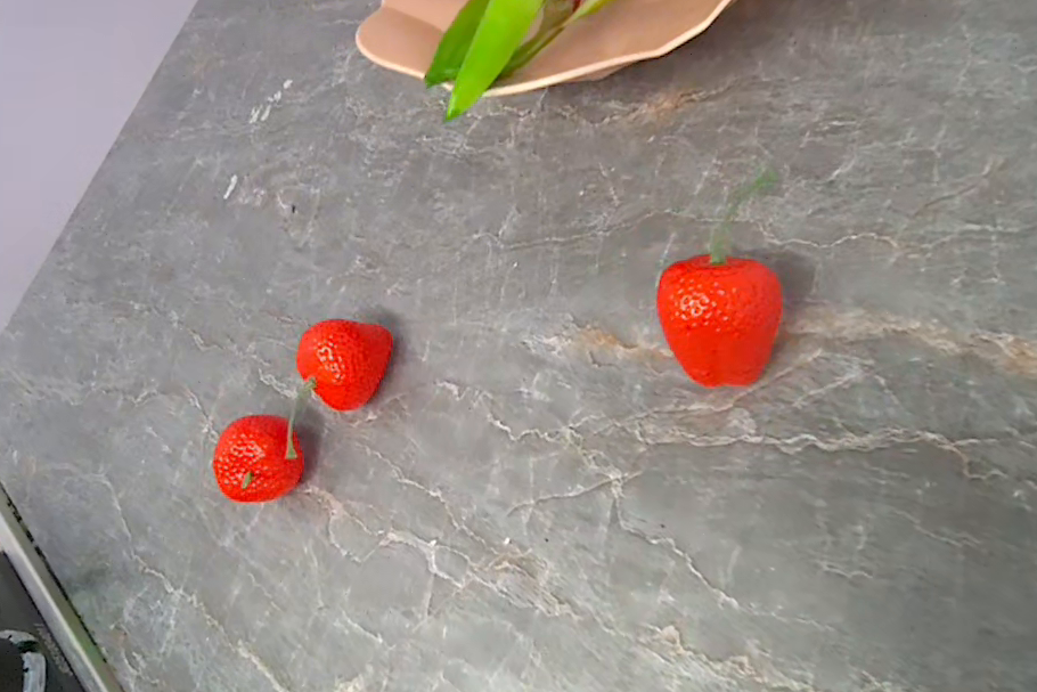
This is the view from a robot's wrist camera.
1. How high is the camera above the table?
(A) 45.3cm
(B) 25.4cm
B
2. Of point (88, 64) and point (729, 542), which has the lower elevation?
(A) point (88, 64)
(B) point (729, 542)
B
